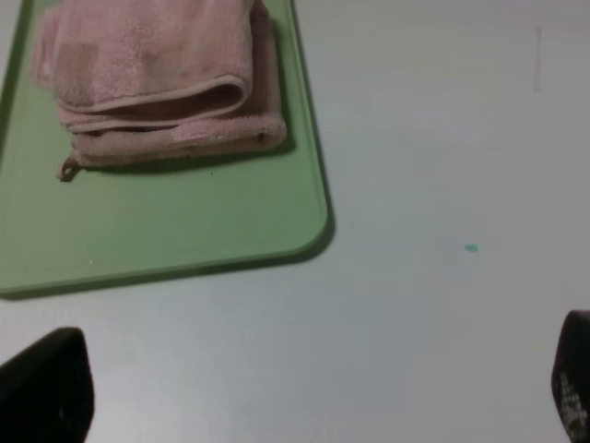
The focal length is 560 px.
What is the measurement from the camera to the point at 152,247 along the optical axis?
415 mm

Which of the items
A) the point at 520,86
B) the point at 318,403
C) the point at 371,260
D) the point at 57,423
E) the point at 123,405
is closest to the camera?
the point at 57,423

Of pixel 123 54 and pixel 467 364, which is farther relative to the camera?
pixel 123 54

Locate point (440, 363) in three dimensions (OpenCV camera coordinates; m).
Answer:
(0.091, 0.090, 0.364)

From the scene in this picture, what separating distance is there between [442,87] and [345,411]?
291mm

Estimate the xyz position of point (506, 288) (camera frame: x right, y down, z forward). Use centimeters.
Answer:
(14.3, 4.4, 39.0)

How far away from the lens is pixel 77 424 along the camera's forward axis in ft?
0.287

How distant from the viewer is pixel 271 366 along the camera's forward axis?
367 mm

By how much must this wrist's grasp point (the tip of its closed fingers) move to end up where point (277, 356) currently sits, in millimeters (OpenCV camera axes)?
(-18, 57, 246)

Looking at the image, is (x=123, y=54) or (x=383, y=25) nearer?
(x=123, y=54)

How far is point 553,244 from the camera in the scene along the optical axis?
40.6 centimetres

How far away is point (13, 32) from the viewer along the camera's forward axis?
542 mm

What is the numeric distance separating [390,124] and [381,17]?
13.3cm

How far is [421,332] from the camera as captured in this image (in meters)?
0.375

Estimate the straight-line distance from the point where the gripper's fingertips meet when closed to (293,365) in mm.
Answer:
251

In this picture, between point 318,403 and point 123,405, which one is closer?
point 123,405

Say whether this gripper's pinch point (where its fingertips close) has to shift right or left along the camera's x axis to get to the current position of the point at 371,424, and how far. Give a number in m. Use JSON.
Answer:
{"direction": "right", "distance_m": 0.041}

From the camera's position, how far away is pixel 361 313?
0.384 meters

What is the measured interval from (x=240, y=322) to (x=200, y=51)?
206 millimetres

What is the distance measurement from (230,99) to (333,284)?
0.524ft

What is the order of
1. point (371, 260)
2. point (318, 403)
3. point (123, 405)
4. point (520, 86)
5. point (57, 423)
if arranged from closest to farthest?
point (57, 423)
point (123, 405)
point (318, 403)
point (371, 260)
point (520, 86)

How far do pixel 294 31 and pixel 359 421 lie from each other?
350 mm

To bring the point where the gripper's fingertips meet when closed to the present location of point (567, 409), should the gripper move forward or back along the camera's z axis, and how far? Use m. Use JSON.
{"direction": "back", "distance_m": 0.027}

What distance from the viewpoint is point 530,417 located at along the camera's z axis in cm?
10.6

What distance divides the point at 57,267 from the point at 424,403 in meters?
0.273

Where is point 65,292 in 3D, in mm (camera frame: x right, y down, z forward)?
(-167, 48, 401)

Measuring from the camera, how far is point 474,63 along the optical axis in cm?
50.3
